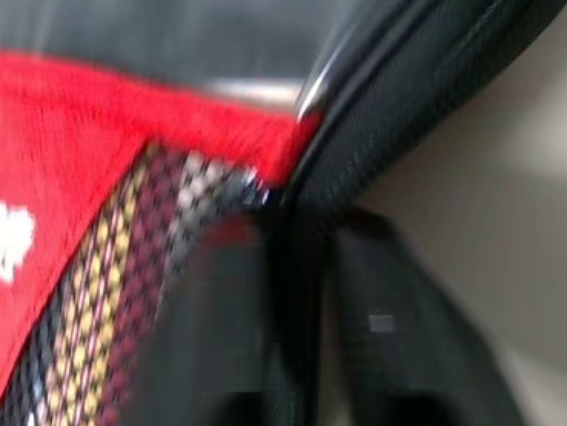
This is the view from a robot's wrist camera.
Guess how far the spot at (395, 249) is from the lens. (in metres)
~0.078 m.
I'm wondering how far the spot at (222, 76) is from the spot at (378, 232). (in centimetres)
~4.2 cm.
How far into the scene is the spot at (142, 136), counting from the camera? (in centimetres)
~11.1 cm.
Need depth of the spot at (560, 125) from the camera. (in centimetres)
~9.6 cm.
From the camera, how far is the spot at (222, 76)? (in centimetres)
~10.4 cm.
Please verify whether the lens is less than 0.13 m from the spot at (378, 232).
Yep.
